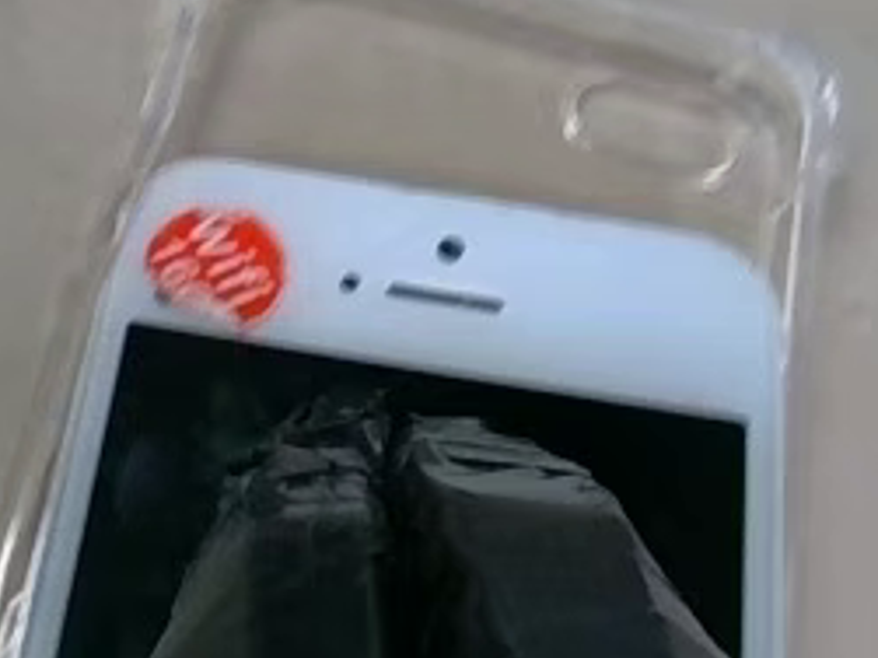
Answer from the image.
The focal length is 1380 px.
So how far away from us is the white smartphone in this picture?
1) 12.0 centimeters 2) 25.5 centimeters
1) 12.0 centimeters
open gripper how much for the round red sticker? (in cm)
1.2 centimeters
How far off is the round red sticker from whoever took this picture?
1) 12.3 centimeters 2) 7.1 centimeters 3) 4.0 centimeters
1) 12.3 centimeters
